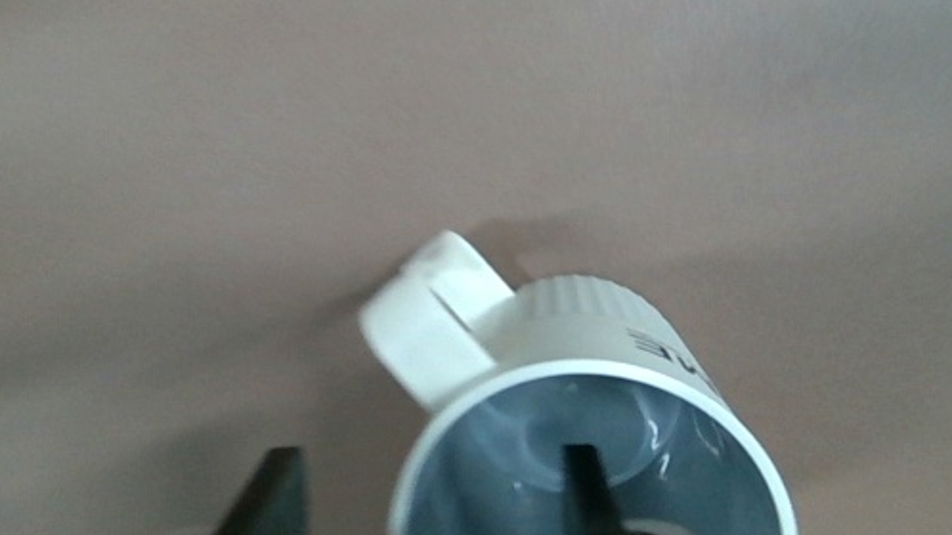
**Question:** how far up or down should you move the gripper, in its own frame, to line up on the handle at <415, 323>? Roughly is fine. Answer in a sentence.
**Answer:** The gripper's vertical error to the handle at <415, 323>, expressed in its own frame, is 3 cm up.

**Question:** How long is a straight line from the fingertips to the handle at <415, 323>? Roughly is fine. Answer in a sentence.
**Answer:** Measured from the fingertips, the handle at <415, 323> is 3 cm away.

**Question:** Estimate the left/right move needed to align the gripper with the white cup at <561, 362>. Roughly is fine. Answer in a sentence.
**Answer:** The horizontal offset in the image from the tool tip to the white cup at <561, 362> is 3 cm right.

